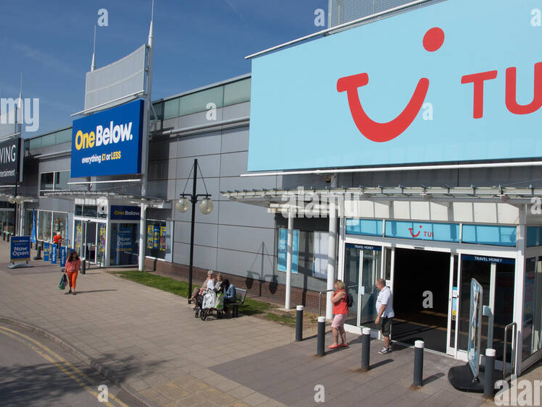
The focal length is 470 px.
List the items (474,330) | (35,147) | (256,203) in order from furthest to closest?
(35,147)
(256,203)
(474,330)

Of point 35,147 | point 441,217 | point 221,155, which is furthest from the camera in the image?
point 35,147

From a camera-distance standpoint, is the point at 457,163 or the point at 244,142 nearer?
the point at 457,163

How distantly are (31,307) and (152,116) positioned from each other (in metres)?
11.6

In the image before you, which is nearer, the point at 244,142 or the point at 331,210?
the point at 331,210

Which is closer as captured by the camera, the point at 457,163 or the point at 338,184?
the point at 457,163

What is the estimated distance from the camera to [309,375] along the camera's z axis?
8926 millimetres

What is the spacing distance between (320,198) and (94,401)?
7.61 meters

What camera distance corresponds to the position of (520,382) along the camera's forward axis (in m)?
8.17

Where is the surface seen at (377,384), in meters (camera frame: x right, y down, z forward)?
(2.00, 3.38, 8.35)

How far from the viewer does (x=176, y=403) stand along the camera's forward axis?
25.3 feet

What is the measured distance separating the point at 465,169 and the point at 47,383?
981 centimetres

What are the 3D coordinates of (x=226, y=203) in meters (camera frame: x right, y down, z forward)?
(-1.70, 0.04, 18.71)

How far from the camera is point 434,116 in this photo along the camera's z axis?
10896mm

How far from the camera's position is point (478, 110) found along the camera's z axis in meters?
10.0

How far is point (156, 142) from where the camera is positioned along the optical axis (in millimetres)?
23728

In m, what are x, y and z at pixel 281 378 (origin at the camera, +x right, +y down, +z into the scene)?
(0.22, 3.37, 8.80)

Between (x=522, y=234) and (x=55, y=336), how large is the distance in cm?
1100

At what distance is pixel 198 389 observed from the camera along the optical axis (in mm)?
8317

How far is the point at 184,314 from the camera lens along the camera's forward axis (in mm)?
14381

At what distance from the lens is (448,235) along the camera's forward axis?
32.9 feet

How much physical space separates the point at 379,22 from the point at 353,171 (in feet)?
13.0

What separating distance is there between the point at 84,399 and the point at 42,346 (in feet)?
13.1
